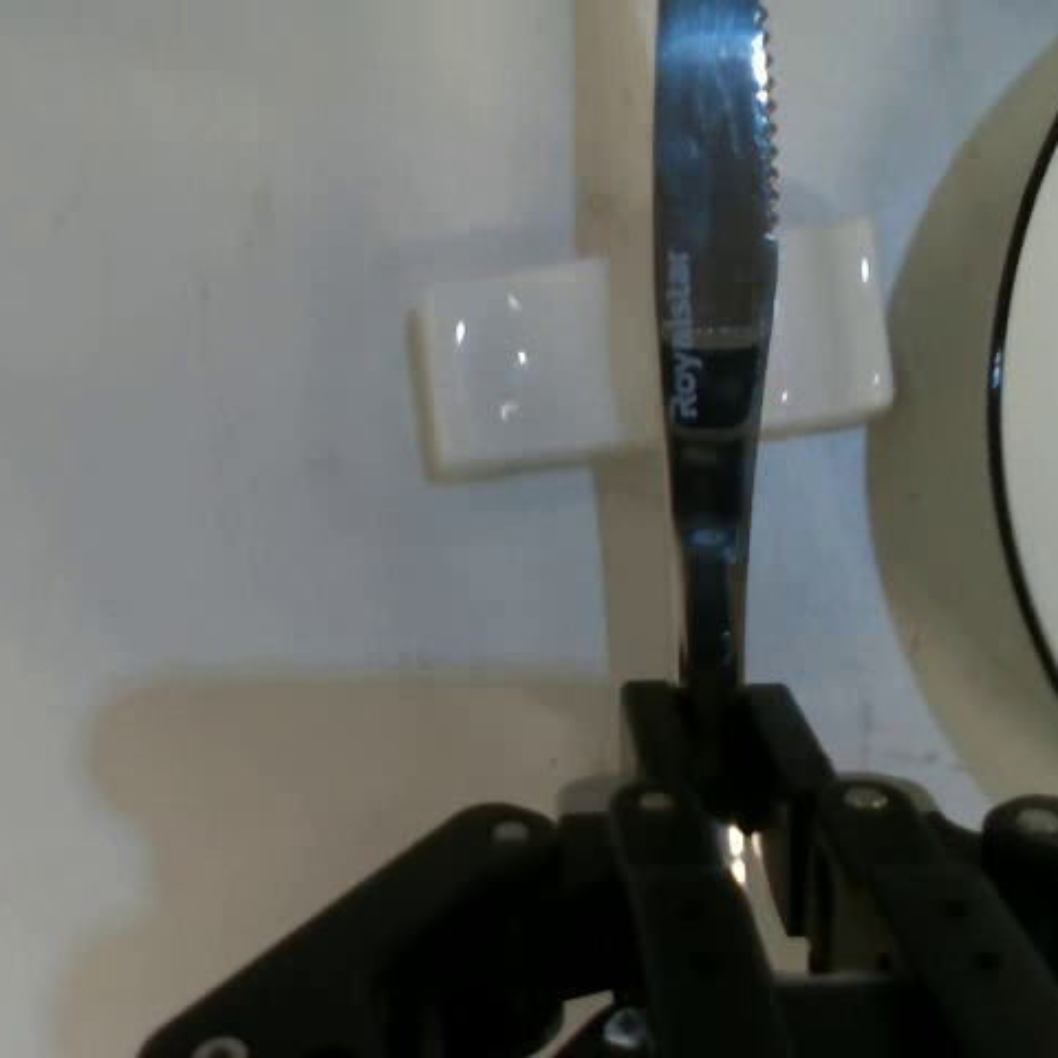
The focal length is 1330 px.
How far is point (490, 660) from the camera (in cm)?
23.6
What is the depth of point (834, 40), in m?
0.230
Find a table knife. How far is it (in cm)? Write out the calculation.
Location: (713, 267)
Edges: (662, 362), (765, 362)
Size in the image = 765 - 662 = 103 px
Physical size ≈ 1.2 cm
Distance from the camera = focal length * physical size / size in the image = 1330 * 1.2 / 103 = 15.5 cm
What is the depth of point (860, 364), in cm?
21.4
